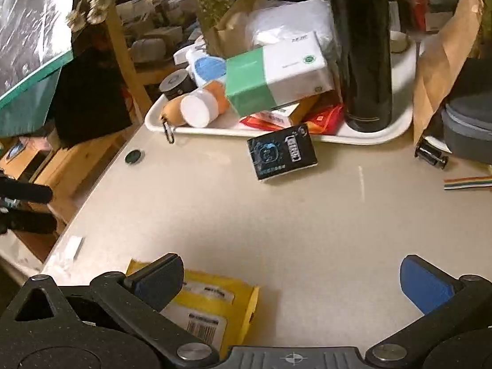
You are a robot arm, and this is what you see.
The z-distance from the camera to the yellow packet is 10.6 inches.
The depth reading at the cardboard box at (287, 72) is 15.6 inches.
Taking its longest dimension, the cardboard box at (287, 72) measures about 5.2 inches.
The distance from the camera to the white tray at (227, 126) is 19.0 inches.
